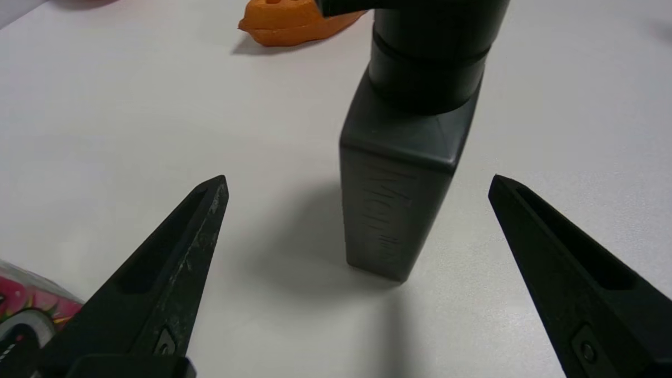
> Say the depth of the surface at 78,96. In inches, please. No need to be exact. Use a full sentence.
In this image, the depth of the surface at 78,96 is roughly 11 inches.
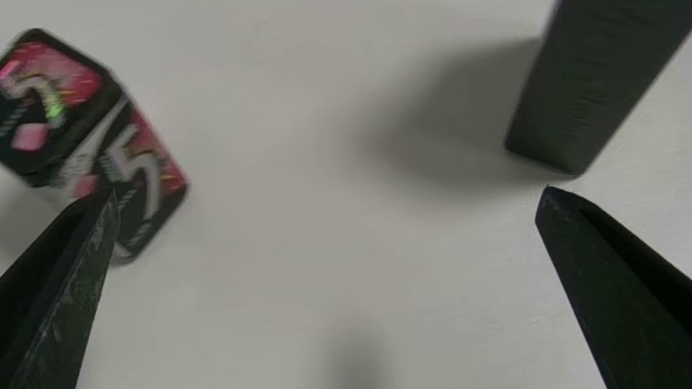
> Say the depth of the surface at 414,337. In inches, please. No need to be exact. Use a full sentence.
In this image, the depth of the surface at 414,337 is roughly 8 inches.
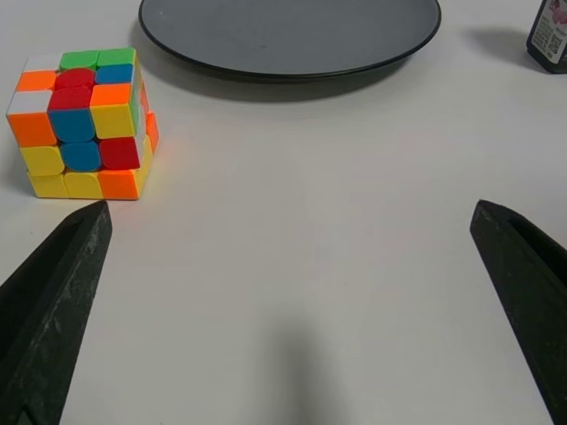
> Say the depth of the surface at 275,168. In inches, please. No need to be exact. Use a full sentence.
In this image, the depth of the surface at 275,168 is roughly 11 inches.
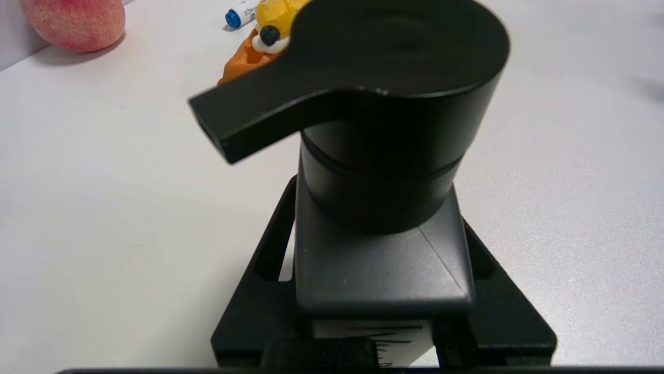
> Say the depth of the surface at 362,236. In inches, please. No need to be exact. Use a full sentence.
In this image, the depth of the surface at 362,236 is roughly 3 inches.
